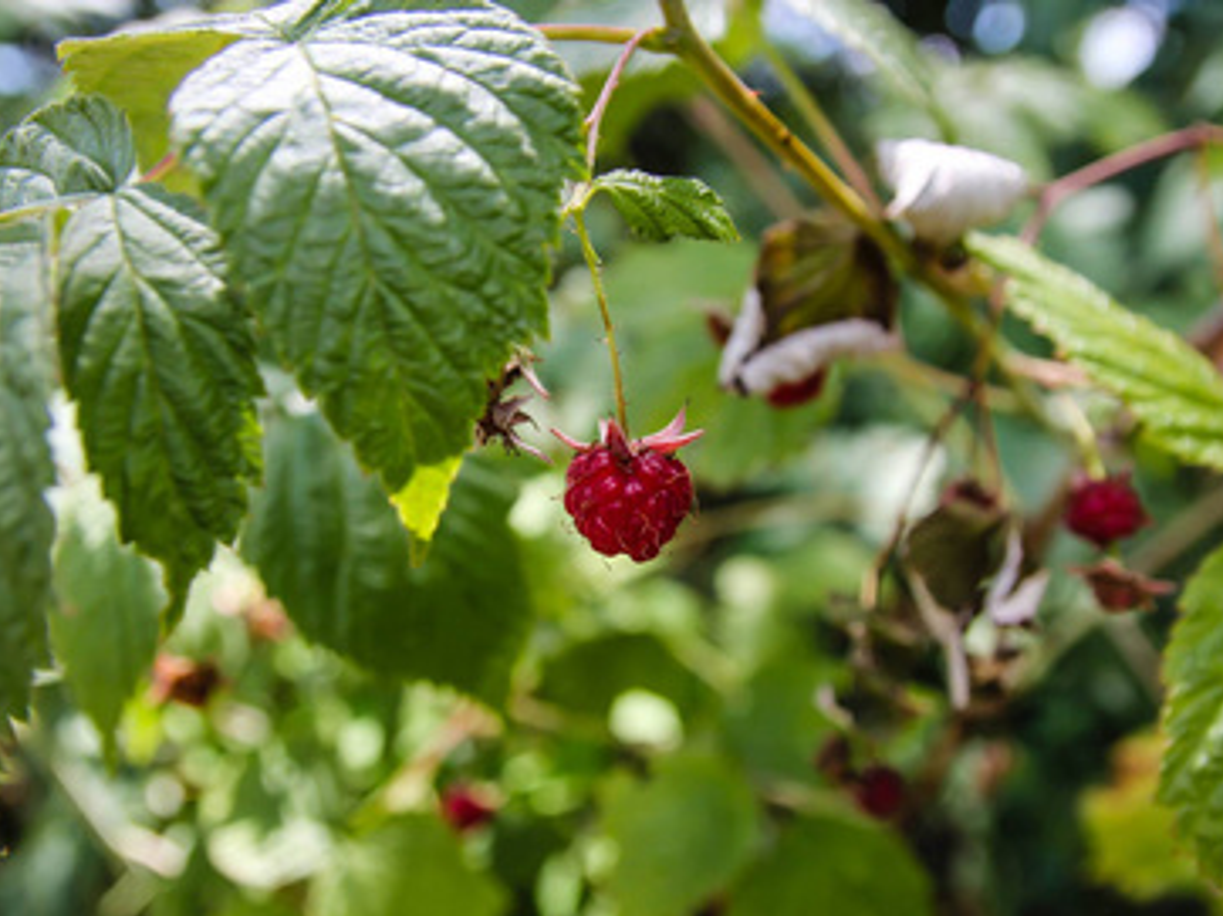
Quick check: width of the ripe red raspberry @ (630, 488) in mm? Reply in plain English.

The estimated width of the ripe red raspberry @ (630, 488) is 18 millimeters.

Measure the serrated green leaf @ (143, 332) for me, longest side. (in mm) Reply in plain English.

The overall length of the serrated green leaf @ (143, 332) works out to 52 millimeters.

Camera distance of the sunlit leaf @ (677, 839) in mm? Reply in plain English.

The sunlit leaf @ (677, 839) has a depth from the camera of 331 millimeters.

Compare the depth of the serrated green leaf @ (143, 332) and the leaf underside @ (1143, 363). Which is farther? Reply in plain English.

As for the serrated green leaf @ (143, 332) and the leaf underside @ (1143, 363), the farther away is the leaf underside.

